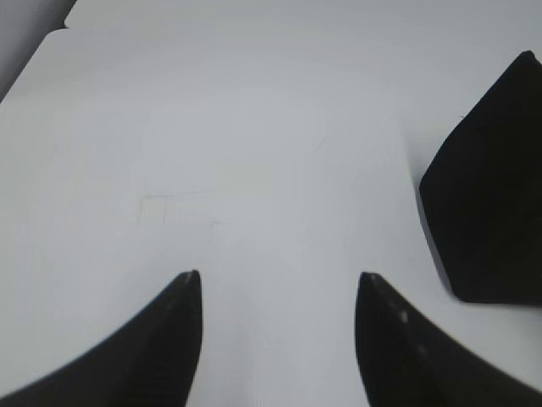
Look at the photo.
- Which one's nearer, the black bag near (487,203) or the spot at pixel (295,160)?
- The black bag near (487,203) is nearer.
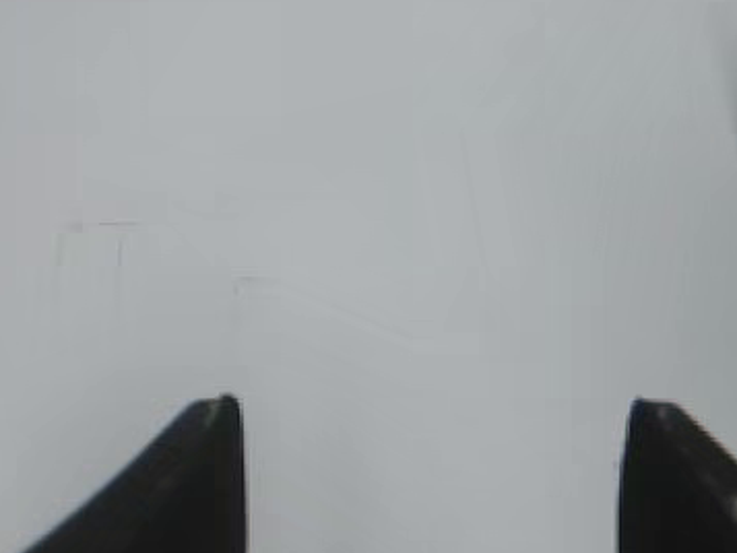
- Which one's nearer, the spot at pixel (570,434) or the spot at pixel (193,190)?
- The spot at pixel (570,434) is nearer.
